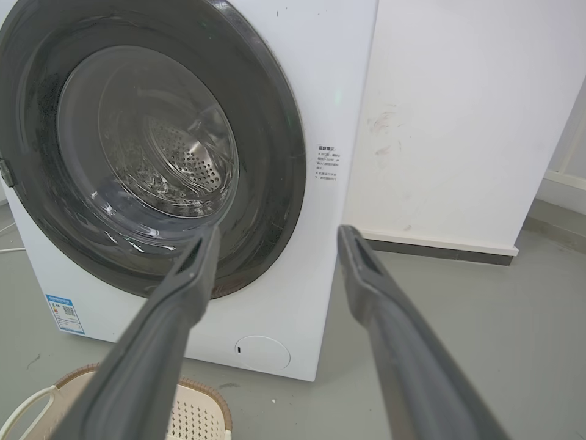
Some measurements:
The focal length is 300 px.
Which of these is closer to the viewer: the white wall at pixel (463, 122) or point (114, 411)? Point (114, 411)
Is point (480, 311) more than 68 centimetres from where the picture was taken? Yes
